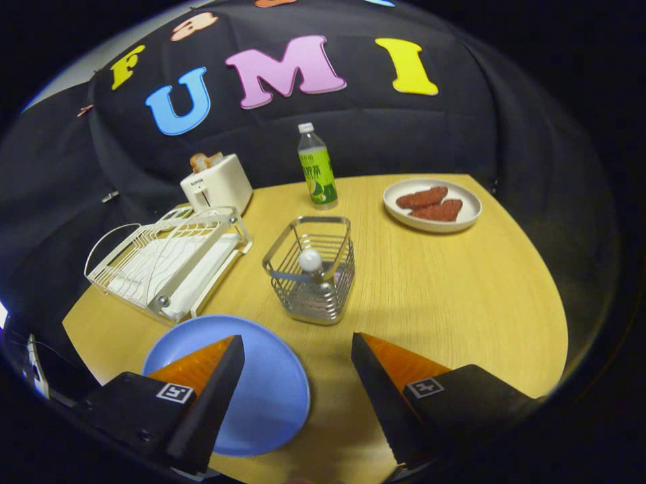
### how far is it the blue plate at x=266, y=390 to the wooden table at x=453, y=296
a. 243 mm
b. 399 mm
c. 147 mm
a. 243 mm

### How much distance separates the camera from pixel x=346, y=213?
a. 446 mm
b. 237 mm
a. 446 mm

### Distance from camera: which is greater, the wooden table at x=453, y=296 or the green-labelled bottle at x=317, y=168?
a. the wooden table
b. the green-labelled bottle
b. the green-labelled bottle

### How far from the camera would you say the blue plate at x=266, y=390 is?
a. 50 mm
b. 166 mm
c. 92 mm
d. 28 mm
b. 166 mm

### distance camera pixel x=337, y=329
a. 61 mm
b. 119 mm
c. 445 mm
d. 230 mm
d. 230 mm

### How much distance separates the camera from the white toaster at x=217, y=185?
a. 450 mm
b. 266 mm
a. 450 mm

